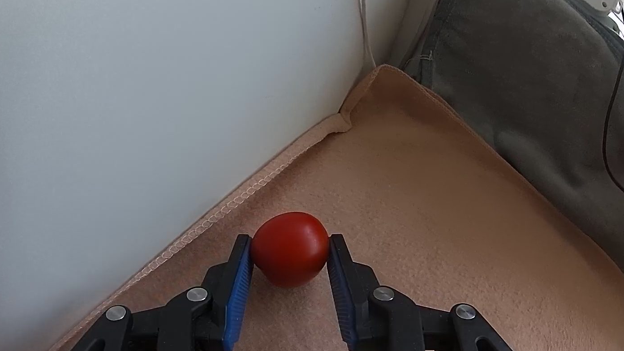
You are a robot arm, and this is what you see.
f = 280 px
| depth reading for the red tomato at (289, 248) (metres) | 0.10 |
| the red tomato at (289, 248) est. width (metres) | 0.03 |
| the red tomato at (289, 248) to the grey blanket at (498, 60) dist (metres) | 0.25 |
